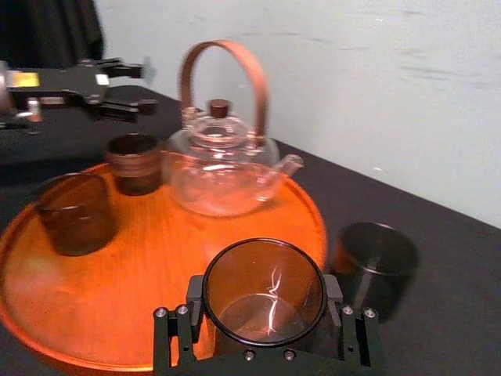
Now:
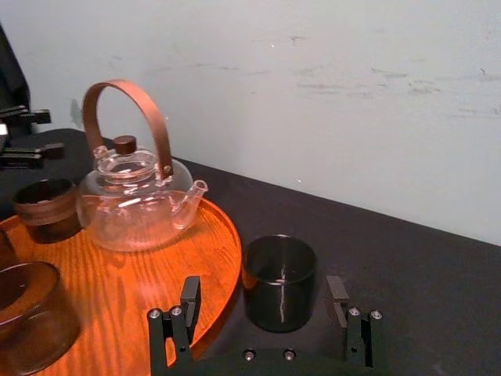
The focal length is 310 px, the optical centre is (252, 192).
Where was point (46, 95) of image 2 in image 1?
[122, 51]
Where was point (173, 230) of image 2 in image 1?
[253, 201]
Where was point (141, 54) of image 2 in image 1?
[227, 16]
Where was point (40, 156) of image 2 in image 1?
[136, 110]
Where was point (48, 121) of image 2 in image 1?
[138, 76]
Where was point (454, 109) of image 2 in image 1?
out of view
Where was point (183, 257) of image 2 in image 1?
[261, 229]
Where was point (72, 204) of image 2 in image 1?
[157, 162]
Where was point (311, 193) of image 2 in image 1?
[389, 183]
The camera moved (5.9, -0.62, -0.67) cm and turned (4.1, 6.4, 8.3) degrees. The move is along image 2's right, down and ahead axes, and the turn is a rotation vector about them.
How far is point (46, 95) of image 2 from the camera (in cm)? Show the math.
Match in image 1: (122, 51)
Lens distortion: small
With the camera's turn undone = (122, 51) rotated by (-4.1, -6.4, -8.3) degrees = (65, 93)
Disparity in x = 65 - 46 = 19 px
Pixels from centre = 65 - 252 = -187 px
Depth = (focal length · move right - pixels from centre · move ahead) / disparity = (310 · 5.9 - (-187) · (-0.67)) / 19 = (1829 - 125.29) / 19 = 1703.71 / 19 = 89.7 cm
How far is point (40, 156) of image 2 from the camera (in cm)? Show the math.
Match in image 1: (136, 110)
Lens distortion: small
With the camera's turn undone = (136, 110) rotated by (-4.1, -6.4, -8.3) degrees = (87, 150)
Disparity in x = 87 - 40 = 47 px
Pixels from centre = 87 - 252 = -165 px
Depth = (focal length · move right - pixels from centre · move ahead) / disparity = (310 · 5.9 - (-165) · (-0.67)) / 47 = (1829 - 110.55) / 47 = 1718.45 / 47 = 36.6 cm
